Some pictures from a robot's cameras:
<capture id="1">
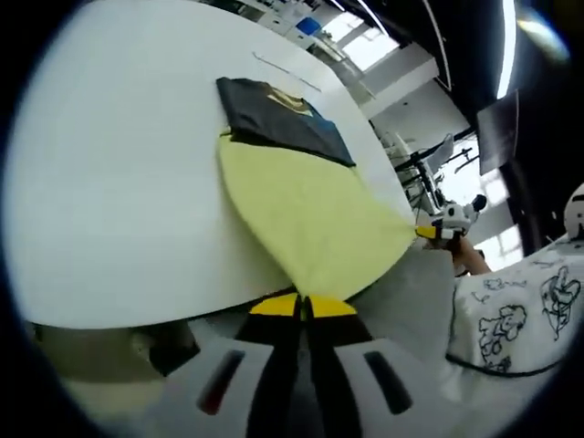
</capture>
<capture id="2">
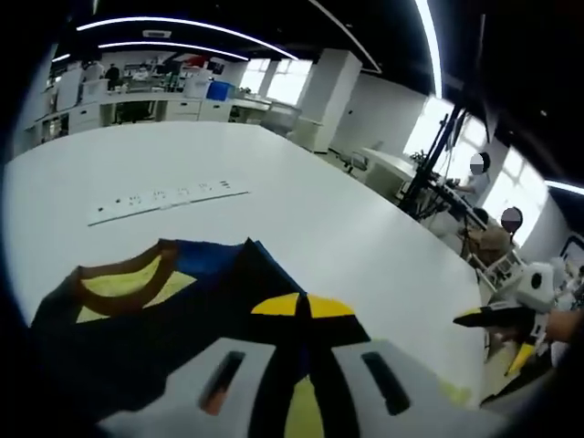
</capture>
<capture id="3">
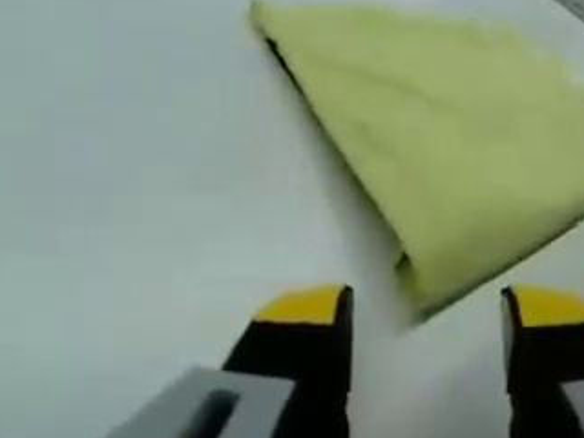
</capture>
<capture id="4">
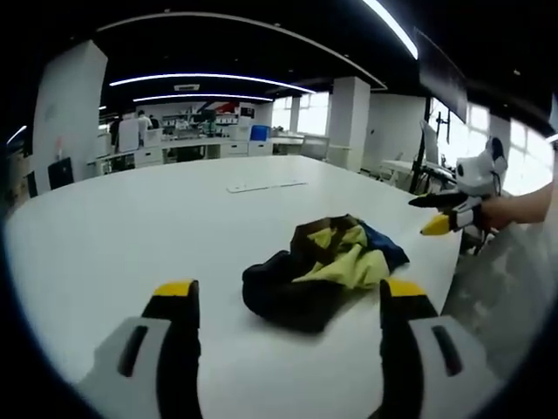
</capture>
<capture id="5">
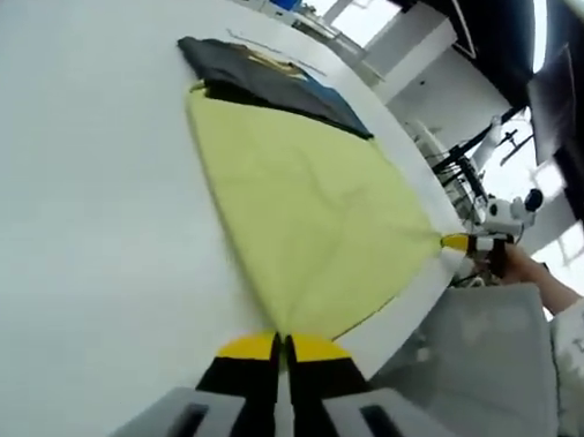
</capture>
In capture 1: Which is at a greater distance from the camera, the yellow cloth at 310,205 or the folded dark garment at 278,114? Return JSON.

{"value": "folded dark garment"}

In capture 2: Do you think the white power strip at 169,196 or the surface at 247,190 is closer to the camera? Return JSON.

{"value": "white power strip at 169,196"}

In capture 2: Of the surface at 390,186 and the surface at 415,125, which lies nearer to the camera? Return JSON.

{"value": "surface at 390,186"}

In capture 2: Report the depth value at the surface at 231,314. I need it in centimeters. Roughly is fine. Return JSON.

{"value_cm": 15}

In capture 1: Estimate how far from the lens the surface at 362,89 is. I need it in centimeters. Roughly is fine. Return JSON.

{"value_cm": 313}

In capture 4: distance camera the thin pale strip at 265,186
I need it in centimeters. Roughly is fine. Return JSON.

{"value_cm": 63}

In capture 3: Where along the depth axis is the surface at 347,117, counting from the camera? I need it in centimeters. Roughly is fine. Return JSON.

{"value_cm": 19}

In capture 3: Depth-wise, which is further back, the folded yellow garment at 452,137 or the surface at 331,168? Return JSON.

{"value": "folded yellow garment at 452,137"}

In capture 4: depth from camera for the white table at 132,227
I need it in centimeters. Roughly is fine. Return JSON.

{"value_cm": 30}

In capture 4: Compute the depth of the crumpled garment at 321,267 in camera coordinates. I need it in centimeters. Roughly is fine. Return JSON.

{"value_cm": 23}

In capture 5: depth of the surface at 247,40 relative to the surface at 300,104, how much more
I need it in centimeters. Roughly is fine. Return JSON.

{"value_cm": 9}

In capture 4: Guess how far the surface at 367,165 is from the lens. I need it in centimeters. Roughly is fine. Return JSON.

{"value_cm": 524}

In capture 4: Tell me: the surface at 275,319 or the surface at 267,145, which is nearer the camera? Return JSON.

{"value": "surface at 275,319"}

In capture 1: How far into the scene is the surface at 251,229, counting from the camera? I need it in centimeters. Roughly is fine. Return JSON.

{"value_cm": 21}

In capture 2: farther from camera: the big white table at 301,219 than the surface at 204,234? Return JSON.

{"value": true}

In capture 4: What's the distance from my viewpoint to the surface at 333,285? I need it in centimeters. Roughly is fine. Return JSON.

{"value_cm": 20}

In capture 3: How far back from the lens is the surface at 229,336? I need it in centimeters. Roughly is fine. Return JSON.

{"value_cm": 12}

